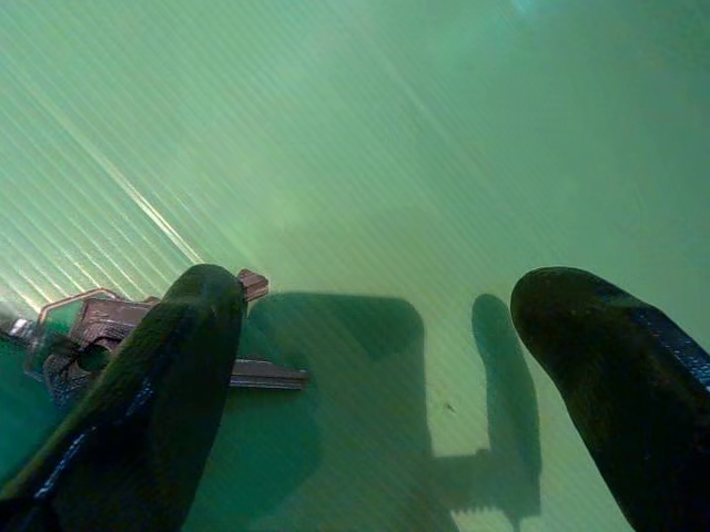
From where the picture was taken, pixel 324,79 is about 14cm away.
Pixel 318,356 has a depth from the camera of 12cm.
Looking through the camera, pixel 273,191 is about 12cm away.
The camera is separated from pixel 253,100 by 13cm.
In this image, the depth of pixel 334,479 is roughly 11cm.
